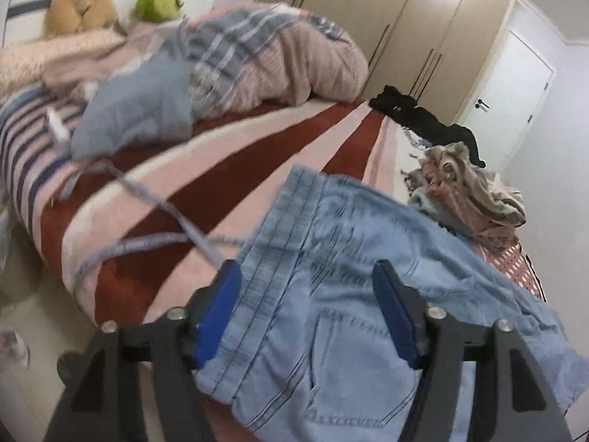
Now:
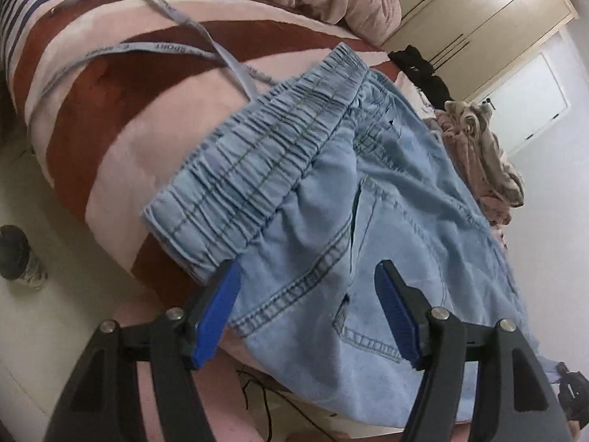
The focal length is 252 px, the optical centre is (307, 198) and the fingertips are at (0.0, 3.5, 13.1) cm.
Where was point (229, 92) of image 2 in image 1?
[206, 268]
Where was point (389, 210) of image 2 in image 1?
[345, 329]
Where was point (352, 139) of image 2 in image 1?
[309, 276]
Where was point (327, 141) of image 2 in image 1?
[284, 293]
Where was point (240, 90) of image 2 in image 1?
[213, 265]
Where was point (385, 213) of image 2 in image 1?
[341, 332]
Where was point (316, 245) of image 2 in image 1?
[284, 374]
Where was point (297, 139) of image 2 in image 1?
[261, 300]
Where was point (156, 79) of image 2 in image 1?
[154, 273]
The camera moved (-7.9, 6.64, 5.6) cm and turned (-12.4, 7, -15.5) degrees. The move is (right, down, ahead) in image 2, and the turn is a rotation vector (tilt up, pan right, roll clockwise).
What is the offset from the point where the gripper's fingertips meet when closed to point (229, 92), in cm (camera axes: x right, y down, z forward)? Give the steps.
In image 1: (206, 268)
Lens distortion: too large to triangulate
Depth ≈ 16.6 cm
Right of the camera ≈ -5.7 cm
Down from the camera ≈ -7.7 cm
Offset = (right, down, depth) − fingertips = (-5.7, -7.7, 16.6) − (0.0, 3.5, 13.1) = (-5.7, -11.2, 3.5) cm
Is that point where the fingertips would close? no
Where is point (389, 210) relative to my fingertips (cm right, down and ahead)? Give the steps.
In image 1: (345, 329)
Lens distortion: large, but it has little effect on this depth
With the camera's turn undone = (345, 329) rotated by (12.4, -7, 15.5) degrees = (286, 267)
Disparity in x = 286 − 389 = -103 px
Pixels from centre = 286 − 307 = -21 px
Depth = (focal length × move right − pixels from centre × move ahead) / disparity = (252 × (-7.9) − (-21) × 5.6) / (-103) = (-1990.8 − (-117.6)) / (-103) = -1873.2 / (-103) = 18.2 cm
Right of the camera ≈ 6.1 cm
Down from the camera ≈ 0.9 cm
Offset = (right, down, depth) − fingertips = (6.1, 0.9, 18.2) − (0.0, 3.5, 13.1) = (6.1, -2.6, 5.1) cm
Is that point where the fingertips would close? no
